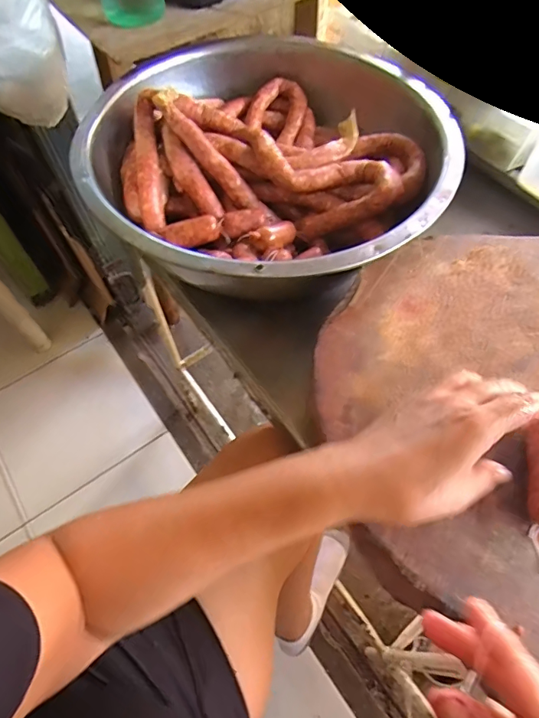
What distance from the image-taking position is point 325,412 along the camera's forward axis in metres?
0.392

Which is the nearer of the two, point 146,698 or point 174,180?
point 146,698

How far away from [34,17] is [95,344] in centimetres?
83.5

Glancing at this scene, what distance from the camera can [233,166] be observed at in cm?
59.2

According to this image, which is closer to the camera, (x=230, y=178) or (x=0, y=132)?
(x=230, y=178)

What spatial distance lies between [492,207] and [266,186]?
324mm

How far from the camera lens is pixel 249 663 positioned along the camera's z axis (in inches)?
17.07

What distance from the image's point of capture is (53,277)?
1.369m

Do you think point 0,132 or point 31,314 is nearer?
point 0,132

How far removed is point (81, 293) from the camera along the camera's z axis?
4.651ft

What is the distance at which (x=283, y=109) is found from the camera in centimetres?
69.3

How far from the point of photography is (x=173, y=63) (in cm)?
65.3

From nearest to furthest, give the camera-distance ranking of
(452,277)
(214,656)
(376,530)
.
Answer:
1. (376,530)
2. (214,656)
3. (452,277)

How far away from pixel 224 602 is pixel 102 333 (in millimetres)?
1042

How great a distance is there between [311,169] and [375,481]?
0.433m

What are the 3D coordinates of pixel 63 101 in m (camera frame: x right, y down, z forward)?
(-0.351, -0.438, 0.771)

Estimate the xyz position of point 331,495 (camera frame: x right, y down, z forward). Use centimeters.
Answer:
(3.8, 8.4, 27.9)

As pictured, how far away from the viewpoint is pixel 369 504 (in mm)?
276

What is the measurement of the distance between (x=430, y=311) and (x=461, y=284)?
0.053 m

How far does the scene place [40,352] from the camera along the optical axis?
1455 millimetres

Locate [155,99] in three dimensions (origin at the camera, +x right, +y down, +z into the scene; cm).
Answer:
(-14.3, -32.5, 56.9)

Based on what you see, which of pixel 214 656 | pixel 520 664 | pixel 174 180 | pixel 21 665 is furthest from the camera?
pixel 174 180

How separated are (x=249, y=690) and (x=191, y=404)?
2.805ft
